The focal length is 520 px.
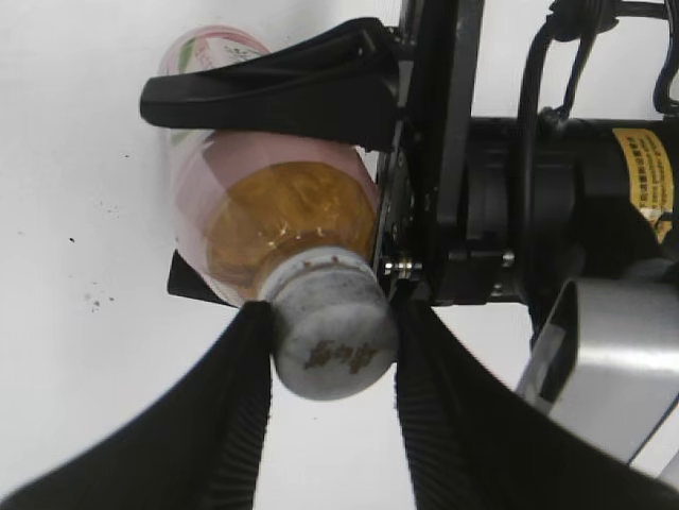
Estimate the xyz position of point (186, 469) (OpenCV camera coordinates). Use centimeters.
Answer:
(-1.9, 2.8, 6.2)

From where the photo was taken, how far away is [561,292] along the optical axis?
122 mm

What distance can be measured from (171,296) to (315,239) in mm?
247

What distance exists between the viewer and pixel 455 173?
14.7 cm

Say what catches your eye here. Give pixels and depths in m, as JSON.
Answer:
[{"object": "small round white ribbed cap", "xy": [330, 333], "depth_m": 0.107}]

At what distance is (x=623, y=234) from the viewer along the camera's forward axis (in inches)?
5.47

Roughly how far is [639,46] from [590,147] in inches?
10.35

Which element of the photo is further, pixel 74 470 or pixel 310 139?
pixel 310 139

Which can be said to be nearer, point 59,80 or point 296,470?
point 59,80

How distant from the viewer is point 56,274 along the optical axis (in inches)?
12.79

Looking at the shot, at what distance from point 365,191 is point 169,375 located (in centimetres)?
29.2

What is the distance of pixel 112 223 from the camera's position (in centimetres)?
31.9

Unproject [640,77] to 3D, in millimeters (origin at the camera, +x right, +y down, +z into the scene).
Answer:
(213, -113, 375)

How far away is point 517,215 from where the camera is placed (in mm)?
148

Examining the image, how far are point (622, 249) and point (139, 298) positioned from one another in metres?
0.299

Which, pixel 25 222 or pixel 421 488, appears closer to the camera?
pixel 421 488

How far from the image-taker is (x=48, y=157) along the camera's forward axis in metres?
0.292

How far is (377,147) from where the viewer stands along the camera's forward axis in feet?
0.473
